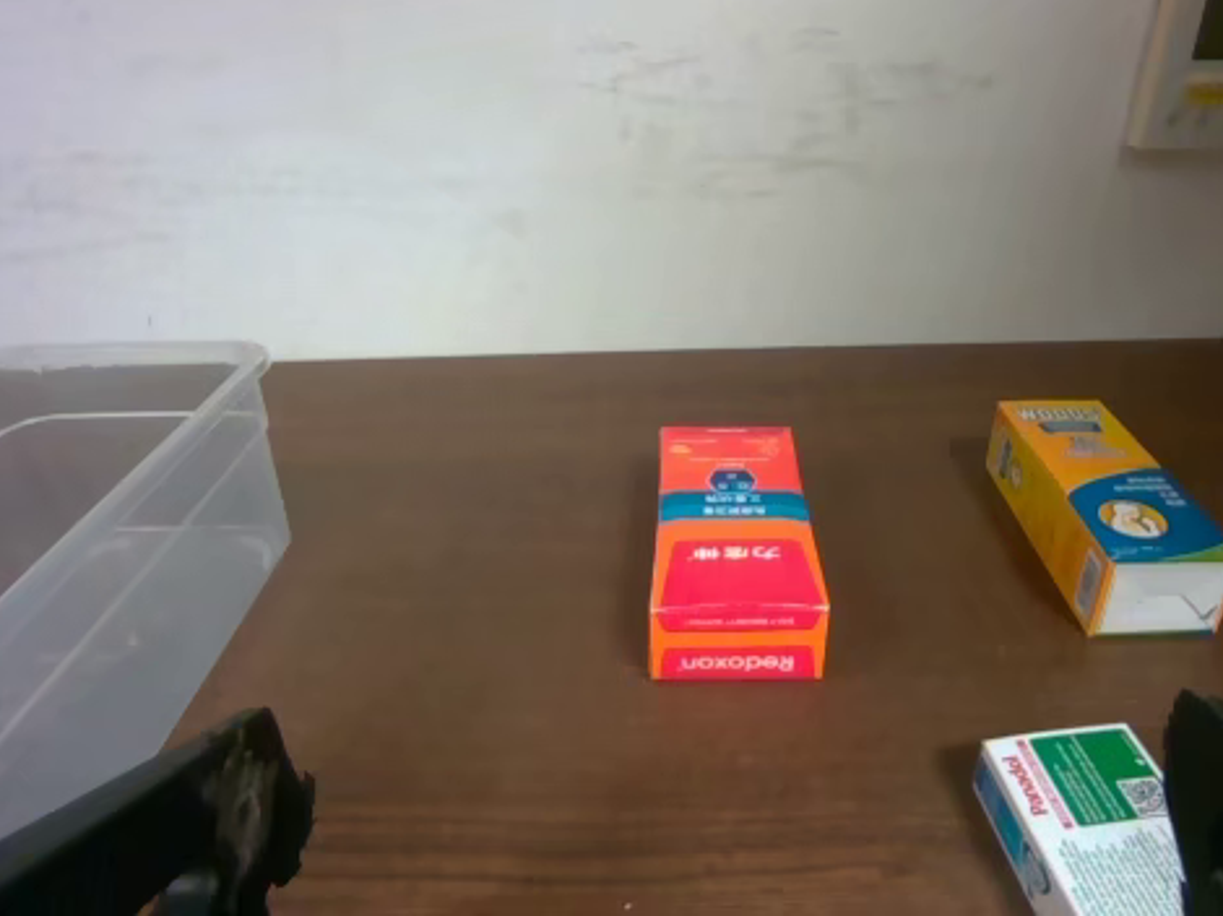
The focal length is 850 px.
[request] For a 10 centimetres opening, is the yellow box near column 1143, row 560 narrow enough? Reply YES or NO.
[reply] YES
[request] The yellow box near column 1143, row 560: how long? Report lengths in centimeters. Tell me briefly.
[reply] The estimate for the length of the yellow box near column 1143, row 560 is 14.4 centimetres.
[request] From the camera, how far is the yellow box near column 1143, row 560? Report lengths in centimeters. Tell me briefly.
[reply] Measured from the camera, the yellow box near column 1143, row 560 is 33.7 centimetres away.
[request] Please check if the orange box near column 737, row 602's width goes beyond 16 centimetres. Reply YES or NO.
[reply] NO
